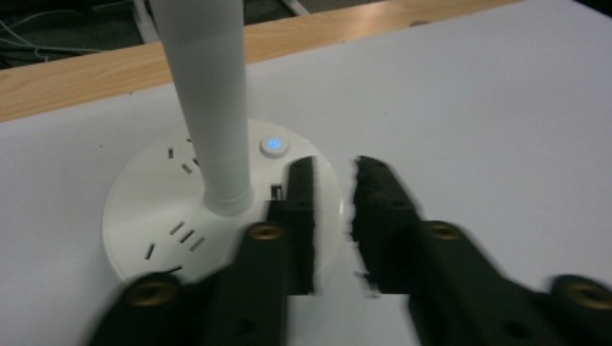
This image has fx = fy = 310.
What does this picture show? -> A black gripper is held over a pale surface, facing a white object with a slotted base and an upright post.
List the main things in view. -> Gripper fingers, white post and base, button, table, cables
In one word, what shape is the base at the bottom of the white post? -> Round
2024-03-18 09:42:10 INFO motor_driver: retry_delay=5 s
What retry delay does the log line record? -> 5 s
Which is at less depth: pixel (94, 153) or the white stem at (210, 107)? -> The white stem at (210, 107)
